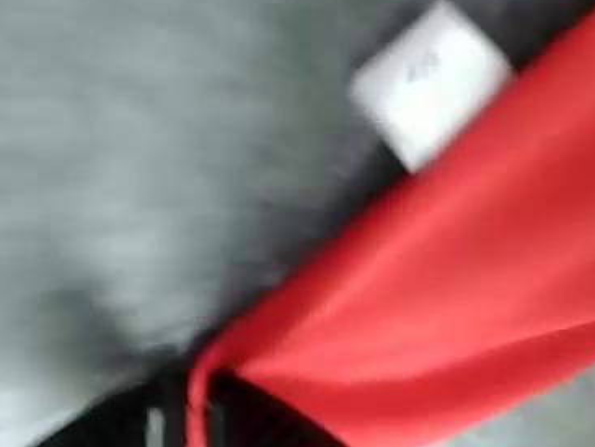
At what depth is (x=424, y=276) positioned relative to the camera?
0.436ft

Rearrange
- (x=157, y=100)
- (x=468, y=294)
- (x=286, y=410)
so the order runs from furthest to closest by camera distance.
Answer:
(x=468, y=294)
(x=286, y=410)
(x=157, y=100)

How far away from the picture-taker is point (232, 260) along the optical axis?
117mm

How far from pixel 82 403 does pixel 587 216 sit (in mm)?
98

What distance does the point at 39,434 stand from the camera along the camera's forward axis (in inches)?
5.13

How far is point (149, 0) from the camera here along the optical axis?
0.083m

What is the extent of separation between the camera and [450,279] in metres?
0.136

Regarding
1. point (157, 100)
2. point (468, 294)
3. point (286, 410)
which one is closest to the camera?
point (157, 100)

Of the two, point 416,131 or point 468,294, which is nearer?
point 416,131

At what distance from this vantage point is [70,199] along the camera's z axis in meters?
0.096

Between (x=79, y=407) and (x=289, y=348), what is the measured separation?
0.039m

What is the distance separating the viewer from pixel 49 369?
117 millimetres

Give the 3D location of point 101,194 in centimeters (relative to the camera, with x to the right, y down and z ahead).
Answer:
(-2.6, -0.4, 9.7)

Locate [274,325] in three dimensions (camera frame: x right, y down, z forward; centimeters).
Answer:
(-0.4, 1.7, 12.6)

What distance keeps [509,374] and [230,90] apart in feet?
0.339

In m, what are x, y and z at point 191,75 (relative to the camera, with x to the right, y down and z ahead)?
(-0.013, -0.018, 0.090)

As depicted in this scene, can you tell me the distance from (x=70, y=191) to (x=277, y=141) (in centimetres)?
2.9

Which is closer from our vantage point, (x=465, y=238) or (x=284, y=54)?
(x=284, y=54)

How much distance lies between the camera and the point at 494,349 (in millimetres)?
158

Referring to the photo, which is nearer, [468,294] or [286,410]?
[286,410]

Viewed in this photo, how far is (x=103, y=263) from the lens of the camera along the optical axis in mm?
105

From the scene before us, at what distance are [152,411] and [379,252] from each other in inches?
1.77

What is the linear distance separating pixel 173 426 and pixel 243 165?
4.3 cm
